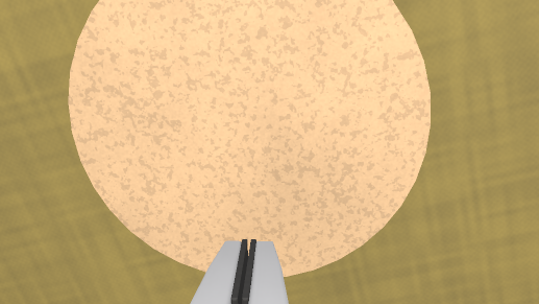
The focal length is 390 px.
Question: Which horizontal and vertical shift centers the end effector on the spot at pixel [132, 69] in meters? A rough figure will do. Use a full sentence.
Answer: You point straight at the spot at pixel [132, 69] after moving 0.03 meters left and 0.05 meters up.

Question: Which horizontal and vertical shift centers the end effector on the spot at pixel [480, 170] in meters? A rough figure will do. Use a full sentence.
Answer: You point straight at the spot at pixel [480, 170] after moving 0.06 meters right and 0.02 meters up.

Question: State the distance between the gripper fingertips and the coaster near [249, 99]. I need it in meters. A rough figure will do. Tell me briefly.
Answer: Distance from the fingertips to the coaster near [249, 99]: 0.04 meters.

